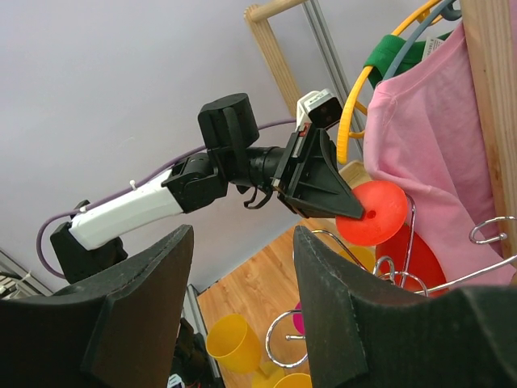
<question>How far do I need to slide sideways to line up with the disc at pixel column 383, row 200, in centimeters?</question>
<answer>Roughly 13.9 cm to the right.</answer>
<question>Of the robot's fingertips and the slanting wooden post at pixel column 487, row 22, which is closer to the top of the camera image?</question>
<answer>The slanting wooden post at pixel column 487, row 22 is nearer the top of the camera image than the robot's fingertips.</answer>
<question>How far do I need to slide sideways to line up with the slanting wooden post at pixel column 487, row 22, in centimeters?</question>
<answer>Roughly 25.0 cm to the right.</answer>
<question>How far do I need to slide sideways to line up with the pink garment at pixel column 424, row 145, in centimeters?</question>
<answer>Roughly 20.4 cm to the right.</answer>
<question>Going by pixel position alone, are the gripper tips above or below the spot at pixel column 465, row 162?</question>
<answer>In the photo, the gripper tips are below the spot at pixel column 465, row 162.</answer>
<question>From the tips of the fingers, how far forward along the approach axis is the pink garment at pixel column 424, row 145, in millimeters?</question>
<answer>About 196 mm, forward only.</answer>
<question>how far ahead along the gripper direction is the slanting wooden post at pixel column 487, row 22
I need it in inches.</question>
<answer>Still 10.5 in.</answer>
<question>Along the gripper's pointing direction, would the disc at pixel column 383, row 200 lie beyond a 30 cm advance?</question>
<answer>Nope</answer>
